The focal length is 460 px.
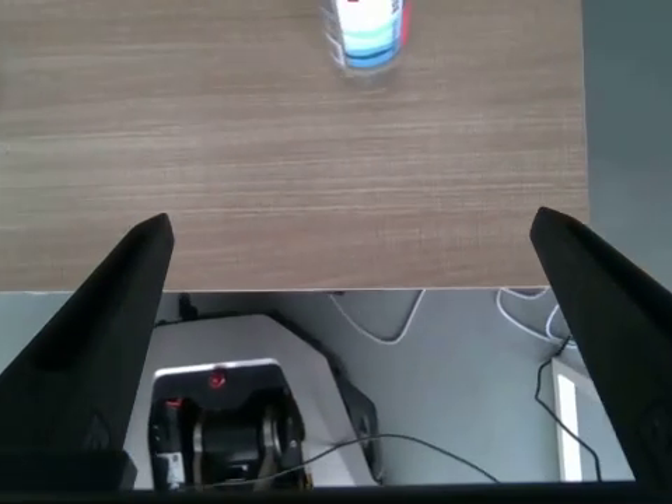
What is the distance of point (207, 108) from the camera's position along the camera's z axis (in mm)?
377

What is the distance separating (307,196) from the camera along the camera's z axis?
1.206ft

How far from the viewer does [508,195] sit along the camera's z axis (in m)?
0.356

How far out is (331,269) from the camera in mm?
366

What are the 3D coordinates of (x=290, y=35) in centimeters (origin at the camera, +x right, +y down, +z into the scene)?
(-3.7, -17.6, 37.3)

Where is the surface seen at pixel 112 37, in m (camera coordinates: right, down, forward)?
(-0.193, -0.186, 0.388)

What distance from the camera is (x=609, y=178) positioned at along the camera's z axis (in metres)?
1.071

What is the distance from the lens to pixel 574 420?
106.2 centimetres

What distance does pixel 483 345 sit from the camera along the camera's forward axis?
109.1 cm

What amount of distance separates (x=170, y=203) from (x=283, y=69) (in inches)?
5.67

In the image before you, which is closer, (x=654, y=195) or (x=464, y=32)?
(x=464, y=32)

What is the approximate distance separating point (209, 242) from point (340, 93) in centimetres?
16.0

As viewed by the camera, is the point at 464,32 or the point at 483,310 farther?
the point at 483,310

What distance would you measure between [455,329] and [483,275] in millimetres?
774

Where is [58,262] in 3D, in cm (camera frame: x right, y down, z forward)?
(-23.9, 0.9, 38.5)

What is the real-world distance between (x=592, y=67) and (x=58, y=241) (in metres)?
1.163

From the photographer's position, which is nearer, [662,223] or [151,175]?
[151,175]

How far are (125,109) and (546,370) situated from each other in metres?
1.039

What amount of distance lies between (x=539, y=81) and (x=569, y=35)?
0.043m

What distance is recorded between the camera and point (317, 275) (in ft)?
1.203

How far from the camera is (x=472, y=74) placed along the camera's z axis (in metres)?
0.360
